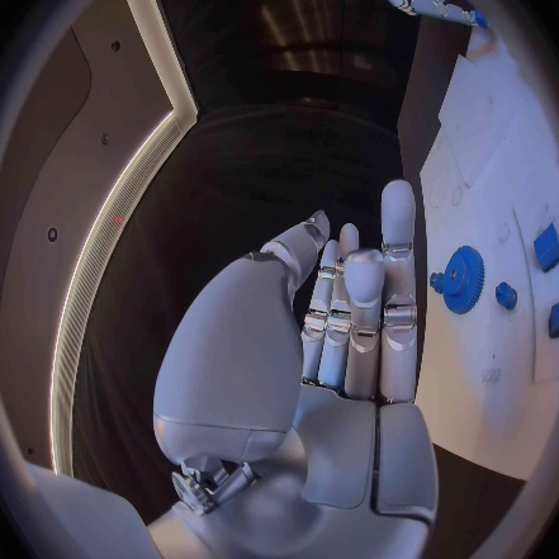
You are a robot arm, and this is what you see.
Operator: Say the depth of pixel [420, 379]. Use cm. Number only.
Robot: 17.3
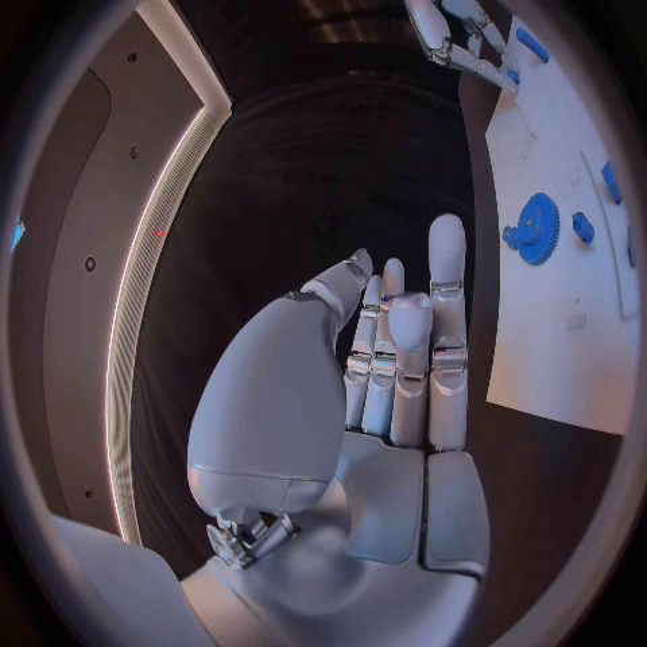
Operator: Say the depth of pixel [200, 378]. Use cm. Number only.
Robot: 68.5
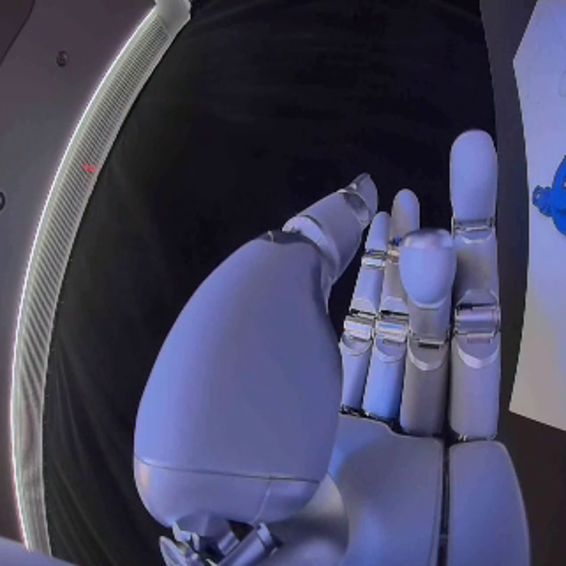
Operator: Say the depth of pixel [104, 360]. Use cm. Number only.
Robot: 80.3
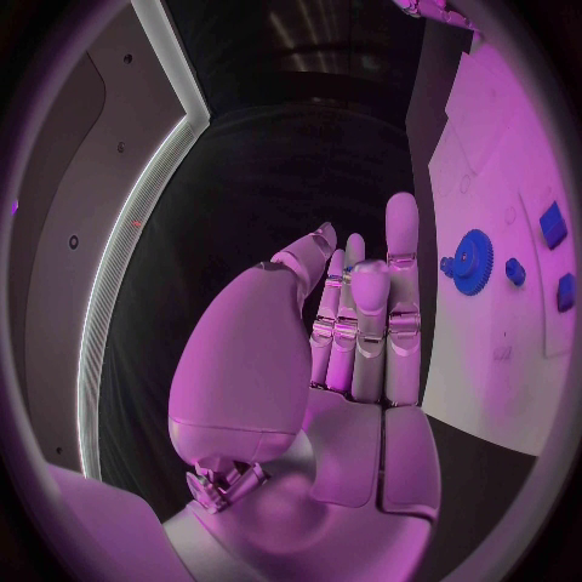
Operator: Say the depth of pixel [152, 217]. Use cm. Number only.
Robot: 95.5
